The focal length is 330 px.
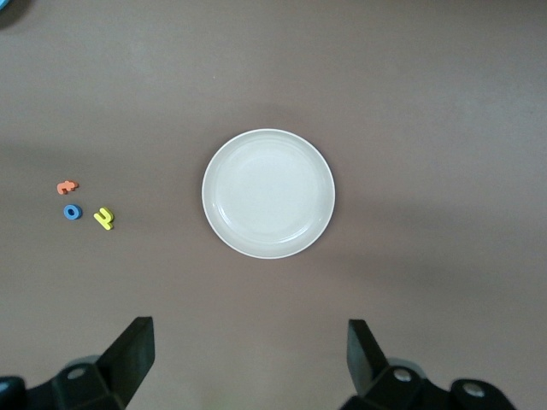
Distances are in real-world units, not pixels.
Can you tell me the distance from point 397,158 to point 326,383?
42.0 centimetres

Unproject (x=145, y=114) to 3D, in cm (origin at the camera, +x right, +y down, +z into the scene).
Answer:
(-19.6, -13.8, 49.8)

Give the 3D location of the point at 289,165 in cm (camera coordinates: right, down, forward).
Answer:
(2.1, -6.2, 49.9)

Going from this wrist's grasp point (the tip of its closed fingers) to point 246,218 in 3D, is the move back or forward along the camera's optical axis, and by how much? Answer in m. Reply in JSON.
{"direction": "forward", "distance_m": 0.360}

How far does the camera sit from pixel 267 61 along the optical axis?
470 mm

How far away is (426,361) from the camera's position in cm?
57.7

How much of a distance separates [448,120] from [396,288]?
274mm

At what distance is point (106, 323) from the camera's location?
0.592m

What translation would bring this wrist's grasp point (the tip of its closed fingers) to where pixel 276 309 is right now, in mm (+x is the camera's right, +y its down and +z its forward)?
(12, 118, 403)

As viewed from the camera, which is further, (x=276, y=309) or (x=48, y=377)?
(x=48, y=377)

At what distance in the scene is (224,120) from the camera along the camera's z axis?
19.45 inches

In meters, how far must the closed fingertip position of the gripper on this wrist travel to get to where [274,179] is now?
0.357

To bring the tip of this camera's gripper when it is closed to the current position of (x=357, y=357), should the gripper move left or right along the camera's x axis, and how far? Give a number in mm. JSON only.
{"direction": "right", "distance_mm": 43}

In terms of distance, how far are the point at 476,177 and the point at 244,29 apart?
405 mm

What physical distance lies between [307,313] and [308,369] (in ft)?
0.379

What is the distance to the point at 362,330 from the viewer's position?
0.132 meters

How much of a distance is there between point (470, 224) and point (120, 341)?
0.533 metres

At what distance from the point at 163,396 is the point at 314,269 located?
0.389m

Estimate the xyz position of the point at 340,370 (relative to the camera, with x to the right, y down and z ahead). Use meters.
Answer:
(0.117, 0.295, 0.591)

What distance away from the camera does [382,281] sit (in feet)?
1.784

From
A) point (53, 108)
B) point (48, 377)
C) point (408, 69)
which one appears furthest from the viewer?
point (48, 377)

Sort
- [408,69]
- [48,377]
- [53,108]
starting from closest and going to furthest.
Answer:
[408,69] < [53,108] < [48,377]

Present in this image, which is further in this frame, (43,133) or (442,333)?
(442,333)

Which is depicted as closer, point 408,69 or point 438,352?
point 408,69

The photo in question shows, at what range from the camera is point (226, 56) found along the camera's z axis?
472 mm

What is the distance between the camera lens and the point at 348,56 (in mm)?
464

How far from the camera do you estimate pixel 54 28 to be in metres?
0.473
